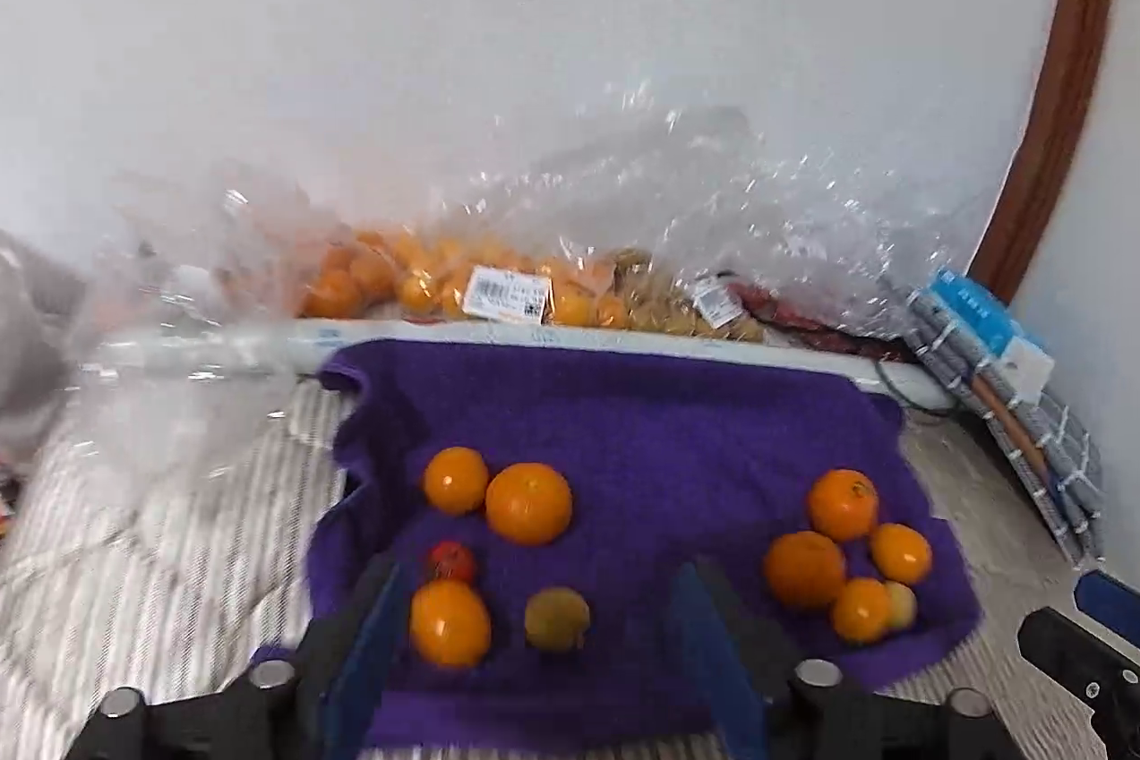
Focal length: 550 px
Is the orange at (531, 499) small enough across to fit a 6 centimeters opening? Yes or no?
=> yes
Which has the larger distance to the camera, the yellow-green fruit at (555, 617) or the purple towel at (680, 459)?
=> the purple towel
